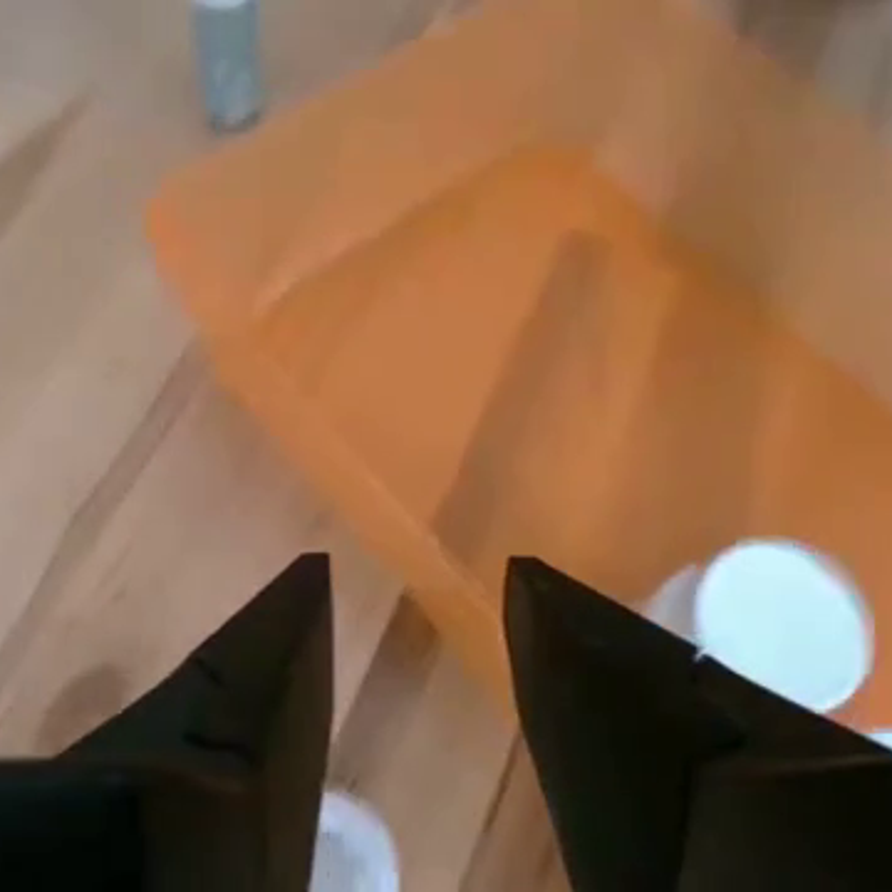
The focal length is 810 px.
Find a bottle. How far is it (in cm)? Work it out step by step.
Location: (221, 63)
Edge pixels: (199, 66), (258, 62)
Size in the image = √((258 − 199)² + (66 − 62)²) = 59 px
True size ≈ 2.1 cm
Depth = focal length × true size / size in the image = 810 × 2.1 / 59 = 28.8 cm
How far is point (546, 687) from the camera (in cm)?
8.8
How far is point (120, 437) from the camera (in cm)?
25.3
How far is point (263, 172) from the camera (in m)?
0.23
